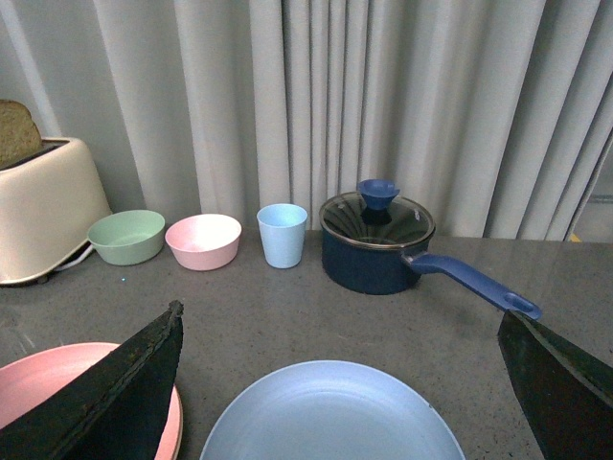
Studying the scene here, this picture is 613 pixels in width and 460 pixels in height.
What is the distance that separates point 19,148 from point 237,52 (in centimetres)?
34.1

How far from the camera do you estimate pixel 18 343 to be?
1.477 ft

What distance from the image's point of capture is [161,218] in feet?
2.048

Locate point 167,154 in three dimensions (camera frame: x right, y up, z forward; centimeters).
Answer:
(-24.1, 13.8, 65.6)

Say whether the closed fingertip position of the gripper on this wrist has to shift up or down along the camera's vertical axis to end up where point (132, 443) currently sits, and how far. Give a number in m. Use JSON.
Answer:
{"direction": "down", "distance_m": 0.020}

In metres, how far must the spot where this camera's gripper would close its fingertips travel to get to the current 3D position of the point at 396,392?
0.315

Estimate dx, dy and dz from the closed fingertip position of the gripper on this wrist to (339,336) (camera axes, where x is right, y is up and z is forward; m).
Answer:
(0.032, -0.102, 0.364)

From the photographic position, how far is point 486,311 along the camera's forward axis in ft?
1.656

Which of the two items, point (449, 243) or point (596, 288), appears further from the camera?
point (449, 243)

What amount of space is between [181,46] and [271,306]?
0.386 metres

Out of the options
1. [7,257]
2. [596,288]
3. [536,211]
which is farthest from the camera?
[536,211]

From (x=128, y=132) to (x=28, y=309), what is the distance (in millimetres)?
296

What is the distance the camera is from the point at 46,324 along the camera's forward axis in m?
0.477

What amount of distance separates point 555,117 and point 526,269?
228 mm

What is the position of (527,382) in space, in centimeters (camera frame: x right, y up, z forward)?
(5.1, -3.5, 8.8)

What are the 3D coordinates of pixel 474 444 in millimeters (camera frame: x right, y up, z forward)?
(156, -195, 351)

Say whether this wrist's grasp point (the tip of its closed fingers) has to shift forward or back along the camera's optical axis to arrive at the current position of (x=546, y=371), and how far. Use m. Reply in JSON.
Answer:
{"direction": "back", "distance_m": 0.018}

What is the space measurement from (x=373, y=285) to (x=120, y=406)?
0.469m

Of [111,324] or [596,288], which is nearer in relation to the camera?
[111,324]

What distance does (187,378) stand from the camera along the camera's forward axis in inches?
16.11

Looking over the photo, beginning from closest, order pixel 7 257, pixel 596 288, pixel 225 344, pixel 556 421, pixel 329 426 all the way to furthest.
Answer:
1. pixel 556 421
2. pixel 329 426
3. pixel 225 344
4. pixel 7 257
5. pixel 596 288

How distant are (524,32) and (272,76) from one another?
33.9 cm

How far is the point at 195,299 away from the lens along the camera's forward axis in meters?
0.521

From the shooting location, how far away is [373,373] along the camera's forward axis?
1.274 ft

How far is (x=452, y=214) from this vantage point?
2.218ft

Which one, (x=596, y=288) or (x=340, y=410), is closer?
(x=340, y=410)

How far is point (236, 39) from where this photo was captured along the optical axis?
558 millimetres
